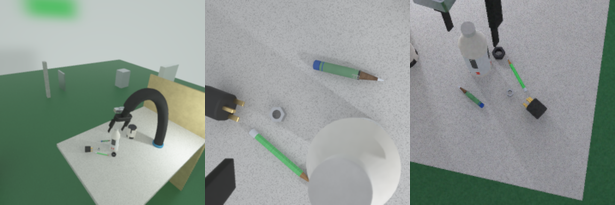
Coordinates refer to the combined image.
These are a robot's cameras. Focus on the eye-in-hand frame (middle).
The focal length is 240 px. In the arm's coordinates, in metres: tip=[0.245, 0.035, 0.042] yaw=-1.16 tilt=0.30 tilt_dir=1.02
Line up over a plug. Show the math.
Plug: pixel (214, 103)
Spot straight below the gripper: (343, 157)
Error right in the image ≈ -0.171 m
Error up in the image ≈ 0.047 m
Image right, in the arm's axes = (cos(yaw), sin(yaw)) = (cos(-1.16), sin(-1.16)) = (0.399, -0.917)
Image up, in the arm's axes = (-sin(yaw), cos(yaw)) = (0.917, 0.399)
Move = error right · image right + error up · image up = -0.171 · (0.399, -0.917) + 0.047 · (0.917, 0.399) = (-0.025, 0.176) m
Target = tip + move = (0.245, 0.035) + (-0.025, 0.176) = (0.220, 0.211) m
Length of the move = √((-0.025)² + 0.176²) = 0.178 m
Lined up before moving (within 0.02 m)? 0.178 ≥ 0.02, so no
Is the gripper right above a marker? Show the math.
Marker: pixel (343, 71)
Spot straight below the gripper: (343, 157)
Error right in the image ≈ -0.014 m
Error up in the image ≈ 0.089 m
Image right, in the arm's axes = (cos(yaw), sin(yaw)) = (cos(-1.16), sin(-1.16)) = (0.399, -0.917)
Image up, in the arm's axes = (-sin(yaw), cos(yaw)) = (0.917, 0.399)
Move = error right · image right + error up · image up = -0.014 · (0.399, -0.917) + 0.089 · (0.917, 0.399) = (0.076, 0.048) m
Target = tip + move = (0.245, 0.035) + (0.076, 0.048) = (0.321, 0.083) m
Length of the move = √(0.076² + 0.048²) = 0.090 m
Lined up (within 0.02 m)? 0.090 ≥ 0.02, so no
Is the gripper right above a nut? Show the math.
Nut: pixel (273, 114)
Spot straight below the gripper: (343, 157)
Error right in the image ≈ -0.109 m
Error up in the image ≈ 0.035 m
Image right, in the arm's axes = (cos(yaw), sin(yaw)) = (cos(-1.16), sin(-1.16)) = (0.399, -0.917)
Image up, in the arm's axes = (-sin(yaw), cos(yaw)) = (0.917, 0.399)
Move = error right · image right + error up · image up = -0.109 · (0.399, -0.917) + 0.035 · (0.917, 0.399) = (-0.011, 0.114) m
Target = tip + move = (0.245, 0.035) + (-0.011, 0.114) = (0.234, 0.149) m
Length of the move = √((-0.011)² + 0.114²) = 0.115 m
Lined up (within 0.02 m)? 0.115 ≥ 0.02, so no
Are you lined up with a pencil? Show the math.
Pencil: pixel (278, 154)
Spot straight below the gripper: (343, 157)
Error right in the image ≈ -0.099 m
Error up in the image ≈ -0.018 m
Image right, in the arm's axes = (cos(yaw), sin(yaw)) = (cos(-1.16), sin(-1.16)) = (0.399, -0.917)
Image up, in the arm's axes = (-sin(yaw), cos(yaw)) = (0.917, 0.399)
Move = error right · image right + error up · image up = -0.099 · (0.399, -0.917) + (-0.018) · (0.917, 0.399) = (-0.056, 0.084) m
Target = tip + move = (0.245, 0.035) + (-0.056, 0.084) = (0.189, 0.119) m
Length of the move = √((-0.056)² + 0.084²) = 0.101 m
Lined up (within 0.02 m)? 0.101 ≥ 0.02, so no
